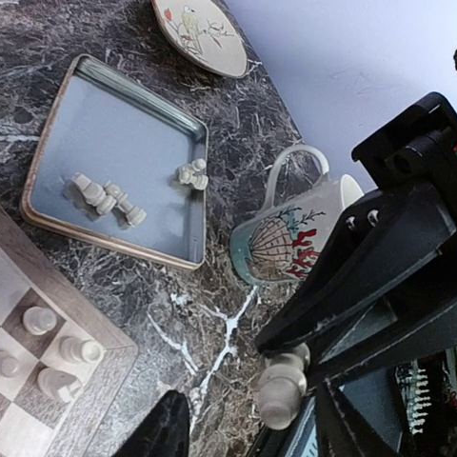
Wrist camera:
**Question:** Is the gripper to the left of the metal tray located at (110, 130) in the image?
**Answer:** No.

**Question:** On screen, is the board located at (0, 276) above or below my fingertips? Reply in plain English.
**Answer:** The board located at (0, 276) appears above the fingertips in the picture.

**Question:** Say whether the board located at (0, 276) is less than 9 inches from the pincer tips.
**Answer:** Yes.

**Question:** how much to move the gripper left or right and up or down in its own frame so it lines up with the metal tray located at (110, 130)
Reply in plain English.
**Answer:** To line the gripper up with the metal tray located at (110, 130) in its own frame, it should move 12.5 centimeters to the left and 5.9 centimeters up.

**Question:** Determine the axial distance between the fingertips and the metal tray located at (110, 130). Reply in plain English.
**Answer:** The approach depth from the fingertips to the metal tray located at (110, 130) is about 21.9 centimeters.

